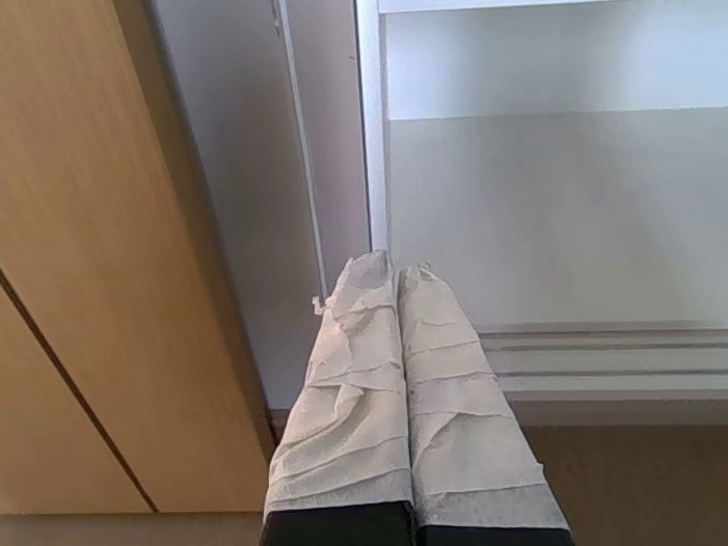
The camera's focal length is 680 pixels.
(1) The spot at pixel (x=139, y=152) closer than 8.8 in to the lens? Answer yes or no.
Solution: no
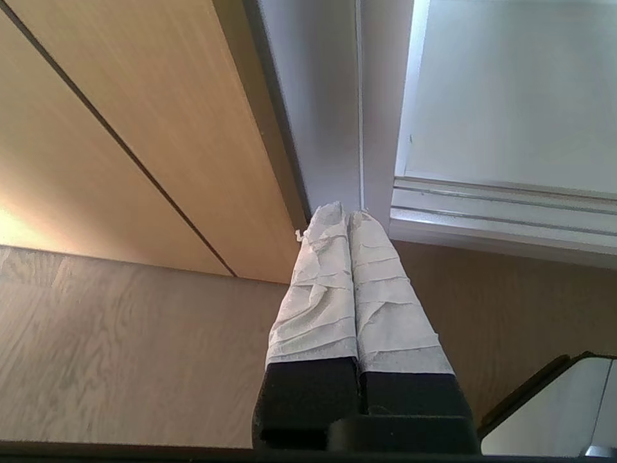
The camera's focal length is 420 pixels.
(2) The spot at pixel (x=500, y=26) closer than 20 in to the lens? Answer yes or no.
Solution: no
